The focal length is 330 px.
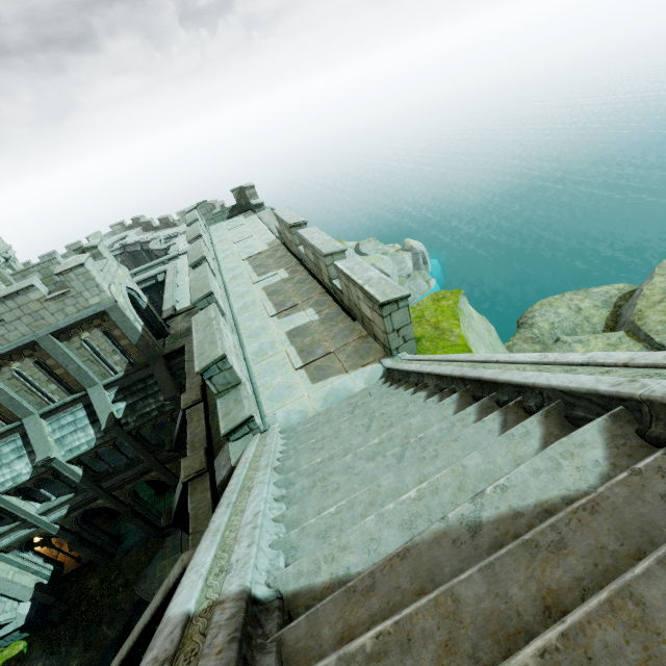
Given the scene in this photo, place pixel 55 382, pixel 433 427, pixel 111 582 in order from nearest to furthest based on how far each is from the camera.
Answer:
pixel 433 427, pixel 55 382, pixel 111 582

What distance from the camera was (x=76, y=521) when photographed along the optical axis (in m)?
19.3

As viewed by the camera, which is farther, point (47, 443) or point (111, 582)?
point (111, 582)

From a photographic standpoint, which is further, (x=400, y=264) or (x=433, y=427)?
(x=400, y=264)

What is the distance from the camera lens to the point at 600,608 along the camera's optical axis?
101 centimetres

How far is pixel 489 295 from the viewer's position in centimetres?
5206

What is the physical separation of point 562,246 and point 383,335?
2296 inches

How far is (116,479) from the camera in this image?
18.8 meters

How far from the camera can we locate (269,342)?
27.3 feet

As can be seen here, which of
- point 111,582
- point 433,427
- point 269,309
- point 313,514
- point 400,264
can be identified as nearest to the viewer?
point 313,514

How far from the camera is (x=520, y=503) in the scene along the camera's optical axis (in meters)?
1.68

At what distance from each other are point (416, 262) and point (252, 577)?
47864 millimetres

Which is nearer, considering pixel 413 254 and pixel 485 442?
pixel 485 442

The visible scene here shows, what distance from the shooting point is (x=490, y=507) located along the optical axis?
171cm

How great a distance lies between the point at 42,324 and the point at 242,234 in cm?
967

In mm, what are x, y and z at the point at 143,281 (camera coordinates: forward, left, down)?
(29984, 17100, -4638)

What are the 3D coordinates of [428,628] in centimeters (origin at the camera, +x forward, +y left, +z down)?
(127, -36, 113)

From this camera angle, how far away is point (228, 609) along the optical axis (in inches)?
65.4

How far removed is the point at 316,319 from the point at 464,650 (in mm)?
7561

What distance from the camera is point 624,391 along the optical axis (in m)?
1.84

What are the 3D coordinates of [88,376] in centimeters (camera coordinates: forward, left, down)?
(1655, 1213, 215)

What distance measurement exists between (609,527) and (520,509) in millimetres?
376

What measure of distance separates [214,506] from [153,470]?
37.1 feet
